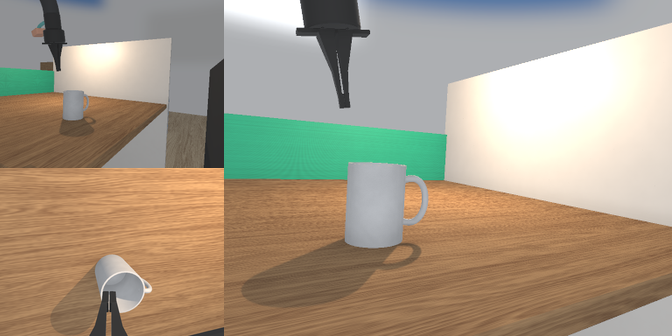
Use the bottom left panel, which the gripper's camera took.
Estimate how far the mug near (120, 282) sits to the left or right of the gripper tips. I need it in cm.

Right by 2.8 cm.

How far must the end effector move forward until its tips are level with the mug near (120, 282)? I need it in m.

Roughly 0.190 m.

